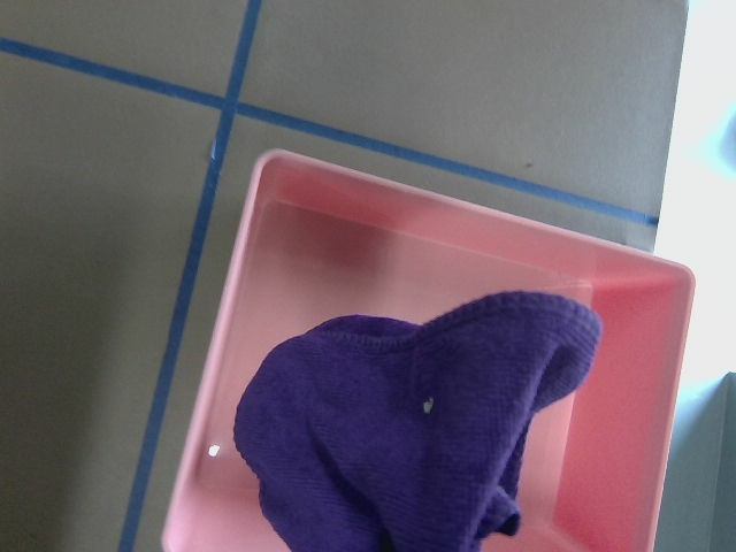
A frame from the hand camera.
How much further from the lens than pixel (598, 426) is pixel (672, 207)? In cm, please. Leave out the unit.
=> 6.6
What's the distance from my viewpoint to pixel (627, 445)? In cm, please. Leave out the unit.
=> 40.8
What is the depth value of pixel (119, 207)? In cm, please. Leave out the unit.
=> 39.0
